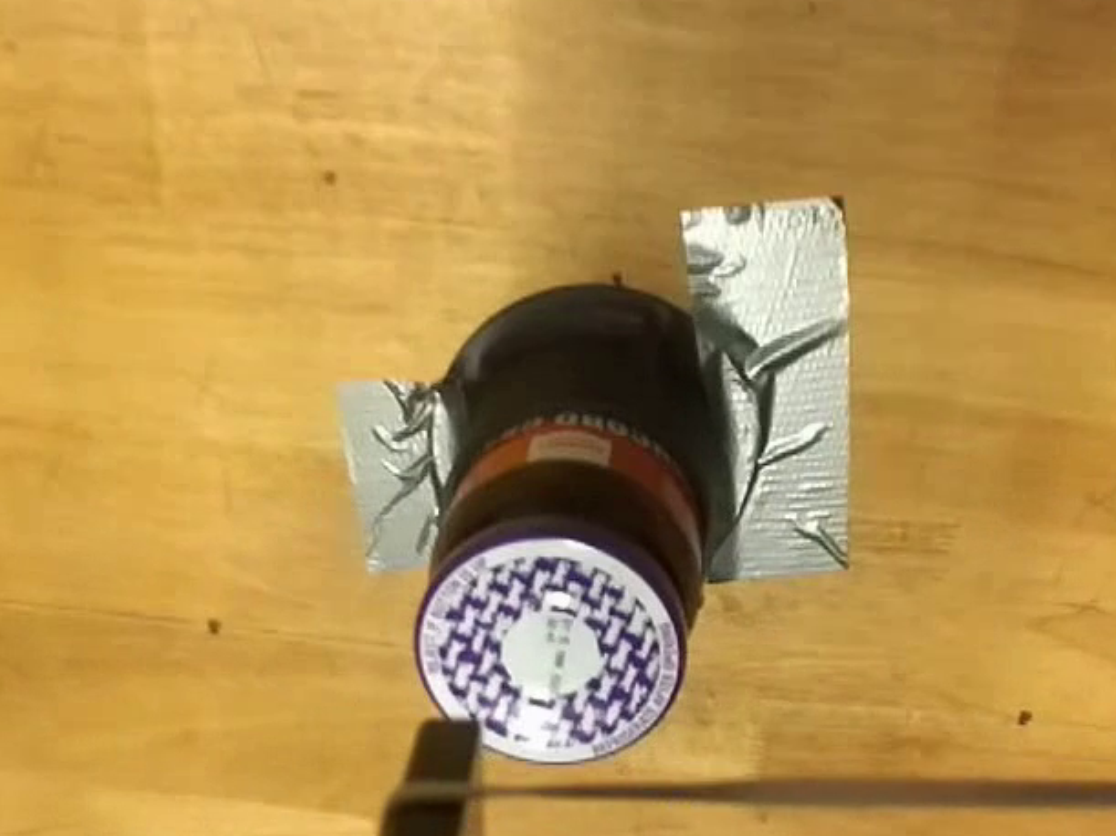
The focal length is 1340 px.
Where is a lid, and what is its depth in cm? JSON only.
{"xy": [548, 632], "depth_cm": 32.0}
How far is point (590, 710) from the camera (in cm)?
32.9
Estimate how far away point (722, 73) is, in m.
0.386
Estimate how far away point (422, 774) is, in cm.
14.2
